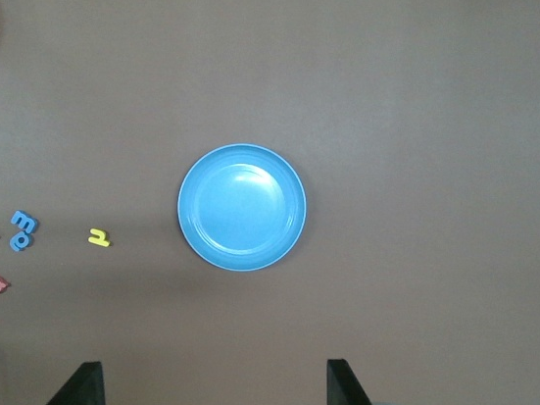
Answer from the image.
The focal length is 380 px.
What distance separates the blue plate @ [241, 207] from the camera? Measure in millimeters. 605
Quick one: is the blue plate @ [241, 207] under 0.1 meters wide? nope
